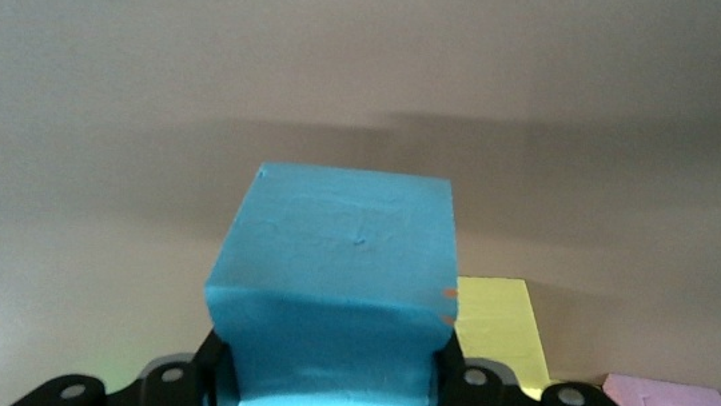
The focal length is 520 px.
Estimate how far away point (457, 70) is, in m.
0.206
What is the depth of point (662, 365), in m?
0.288
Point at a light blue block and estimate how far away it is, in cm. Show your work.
Position in the image: (331, 285)
Edge pixels: (206, 296), (453, 320)
Span in the image = sqrt((453 - 206)**2 + (320 - 296)**2) = 248 px
Real span ~ 5.9 cm
Depth = focal length * real span / span in the image = 520 * 5.9 / 248 = 12.4 cm
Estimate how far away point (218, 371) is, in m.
0.123
